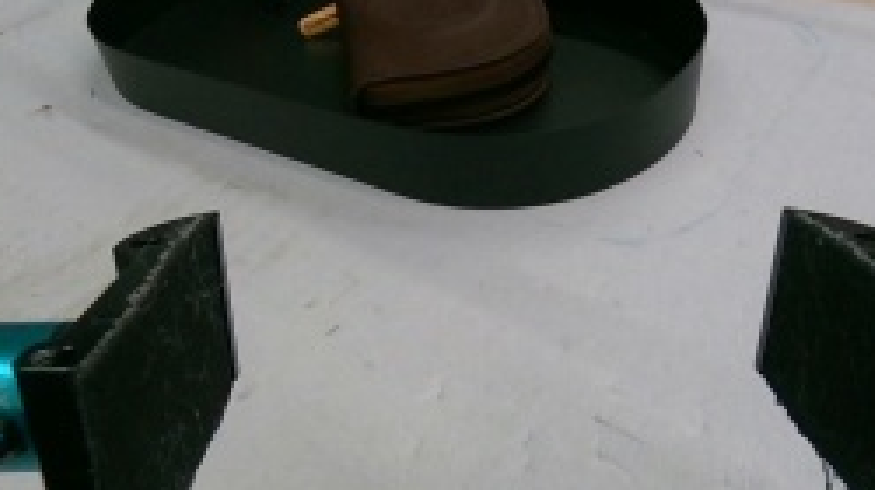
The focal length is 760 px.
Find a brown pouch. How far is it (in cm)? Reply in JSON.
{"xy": [446, 22], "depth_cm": 30.2}
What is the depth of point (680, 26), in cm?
30.6
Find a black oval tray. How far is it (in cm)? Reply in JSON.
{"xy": [194, 36], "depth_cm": 39.0}
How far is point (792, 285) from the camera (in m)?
0.103
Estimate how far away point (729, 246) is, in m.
0.237
